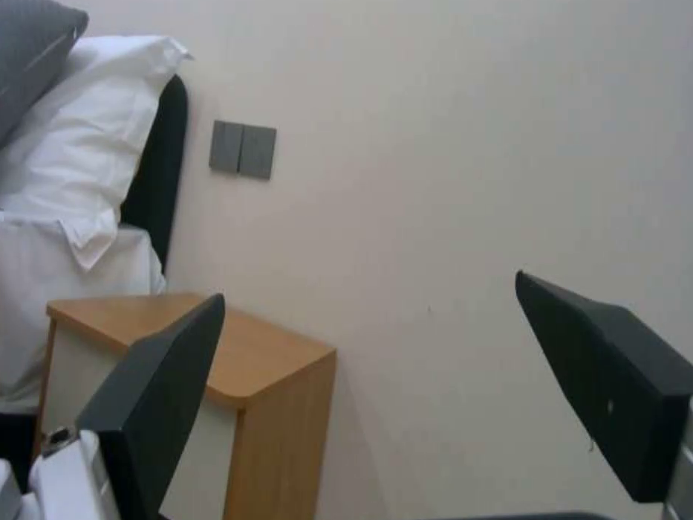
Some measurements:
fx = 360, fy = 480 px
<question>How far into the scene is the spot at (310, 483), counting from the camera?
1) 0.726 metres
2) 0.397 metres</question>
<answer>1</answer>
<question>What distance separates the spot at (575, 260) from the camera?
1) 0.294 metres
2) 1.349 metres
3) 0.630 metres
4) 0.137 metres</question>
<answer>3</answer>
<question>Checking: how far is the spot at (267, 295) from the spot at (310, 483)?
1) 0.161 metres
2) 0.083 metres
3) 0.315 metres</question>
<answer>3</answer>
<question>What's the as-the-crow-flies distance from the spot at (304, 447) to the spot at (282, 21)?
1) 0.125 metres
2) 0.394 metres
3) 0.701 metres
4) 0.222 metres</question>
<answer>3</answer>
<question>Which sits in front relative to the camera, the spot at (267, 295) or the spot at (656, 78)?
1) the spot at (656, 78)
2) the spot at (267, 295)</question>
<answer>1</answer>
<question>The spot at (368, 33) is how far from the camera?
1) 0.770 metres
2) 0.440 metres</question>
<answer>1</answer>
